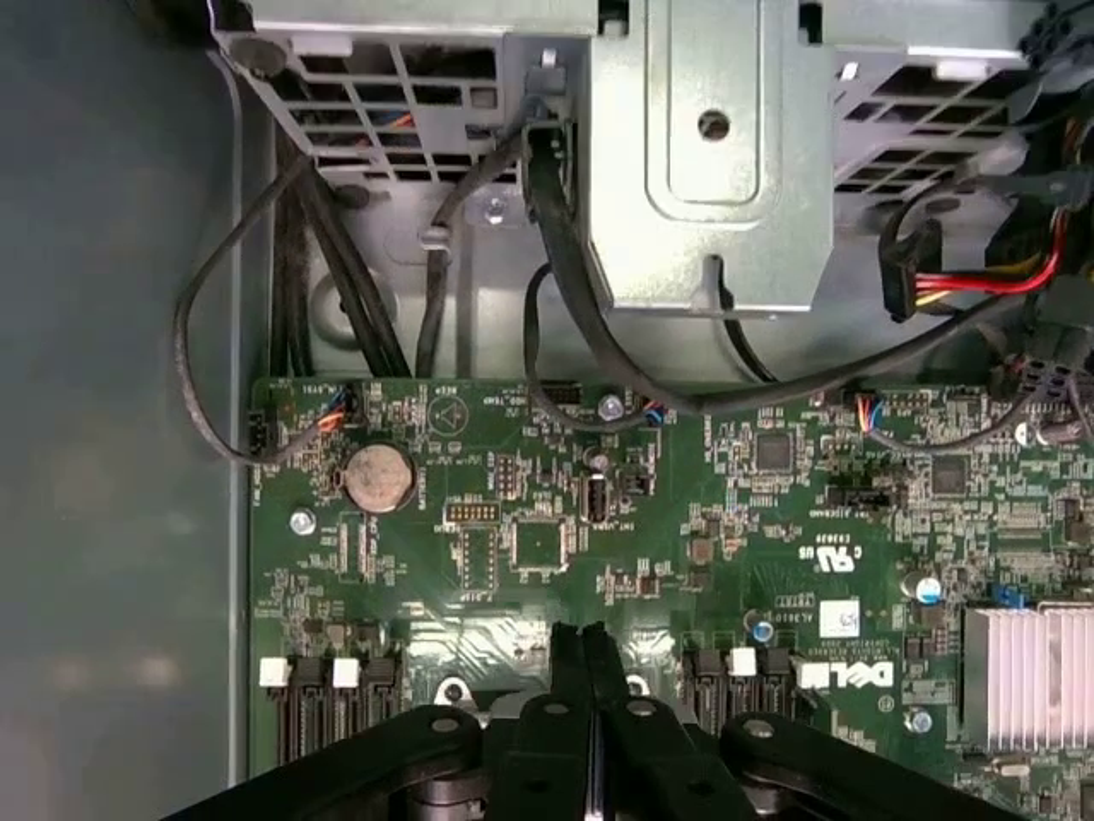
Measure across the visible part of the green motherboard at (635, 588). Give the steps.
Actual size ≈ 25.0 cm
Opposite edges: (249, 566), (1041, 612)
Apparent size = √((1041 − 249)² + (612 − 566)²) = 793 px
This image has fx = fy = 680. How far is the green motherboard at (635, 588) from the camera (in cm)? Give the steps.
Distance = focal length × actual size ÷ apparent size = 680 × 25.0 ÷ 793 = 21.4 cm
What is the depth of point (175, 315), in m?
0.166
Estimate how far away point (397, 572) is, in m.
0.211
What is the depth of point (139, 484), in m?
0.151
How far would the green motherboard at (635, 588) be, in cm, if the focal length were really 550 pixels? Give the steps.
Distance = focal length × actual size ÷ apparent size = 550 × 25.0 ÷ 793 = 17.3 cm
